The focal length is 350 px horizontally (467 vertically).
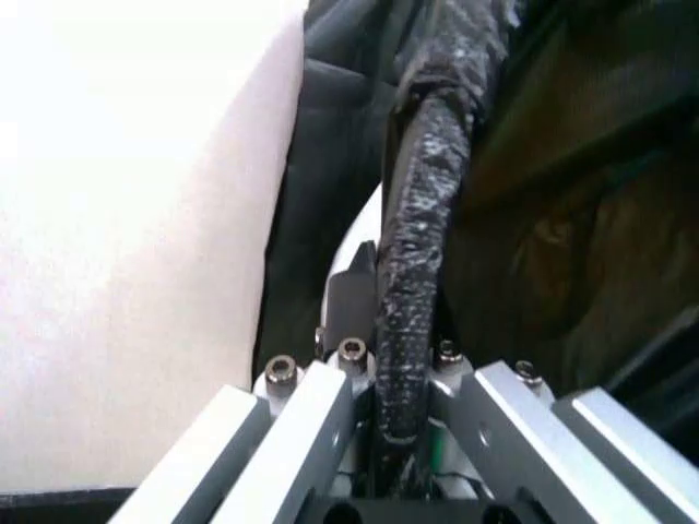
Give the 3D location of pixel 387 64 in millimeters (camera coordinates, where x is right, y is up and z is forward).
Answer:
(32, 120, 279)

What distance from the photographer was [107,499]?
39.4cm

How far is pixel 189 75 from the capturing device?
29.2 centimetres

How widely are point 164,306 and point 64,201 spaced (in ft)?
0.344

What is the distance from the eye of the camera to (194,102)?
299 mm

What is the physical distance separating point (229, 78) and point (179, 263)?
0.138 m

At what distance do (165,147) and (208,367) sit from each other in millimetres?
177

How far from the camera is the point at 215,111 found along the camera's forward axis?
12.04 inches

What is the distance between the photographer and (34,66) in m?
0.261

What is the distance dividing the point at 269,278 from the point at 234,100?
0.121 metres

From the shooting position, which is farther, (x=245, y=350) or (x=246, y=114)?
(x=245, y=350)

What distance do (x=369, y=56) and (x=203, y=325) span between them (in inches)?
9.99

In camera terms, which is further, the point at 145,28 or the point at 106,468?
the point at 106,468

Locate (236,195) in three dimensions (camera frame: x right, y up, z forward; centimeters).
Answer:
(-10.5, 5.0, 33.4)

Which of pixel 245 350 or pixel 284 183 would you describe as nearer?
pixel 284 183

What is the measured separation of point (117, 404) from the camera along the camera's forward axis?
0.364 metres

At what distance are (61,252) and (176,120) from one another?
13.4cm

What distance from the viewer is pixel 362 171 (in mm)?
293

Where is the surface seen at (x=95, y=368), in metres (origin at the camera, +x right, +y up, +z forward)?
(-0.248, -0.075, 0.346)

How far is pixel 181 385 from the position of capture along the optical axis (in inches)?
14.89

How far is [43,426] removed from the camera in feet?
1.143
